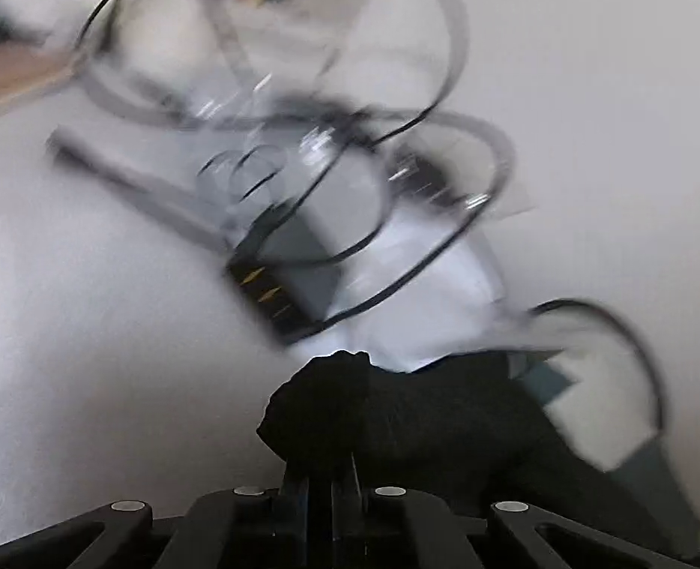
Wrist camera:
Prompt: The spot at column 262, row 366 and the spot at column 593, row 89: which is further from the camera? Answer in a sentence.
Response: In this photo, of the spot at column 262, row 366 and the spot at column 593, row 89, the more distant one is the spot at column 593, row 89.

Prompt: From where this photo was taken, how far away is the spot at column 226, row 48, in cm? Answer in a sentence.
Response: The spot at column 226, row 48 appears at a camera distance of 42.3 cm.

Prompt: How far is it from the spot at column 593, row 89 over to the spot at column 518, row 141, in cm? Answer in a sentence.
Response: The segment joining the spot at column 593, row 89 and the spot at column 518, row 141 has a length of 7.1 cm.

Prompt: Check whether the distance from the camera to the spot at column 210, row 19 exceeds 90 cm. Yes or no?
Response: No.

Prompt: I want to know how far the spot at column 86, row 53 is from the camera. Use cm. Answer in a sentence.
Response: The distance from the camera to the spot at column 86, row 53 comes out to 37.3 cm.

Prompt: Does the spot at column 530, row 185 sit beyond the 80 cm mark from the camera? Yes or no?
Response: No.

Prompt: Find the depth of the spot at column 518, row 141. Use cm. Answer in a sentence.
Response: The spot at column 518, row 141 lies at roughly 40.0 cm from the camera.

